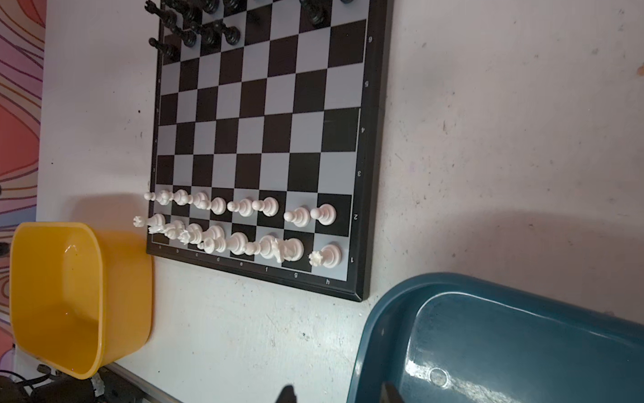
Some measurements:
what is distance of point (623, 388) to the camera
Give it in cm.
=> Around 16.1 cm
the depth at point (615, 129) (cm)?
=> Around 17.8 cm
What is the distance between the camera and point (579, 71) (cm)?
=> Around 18.9 cm
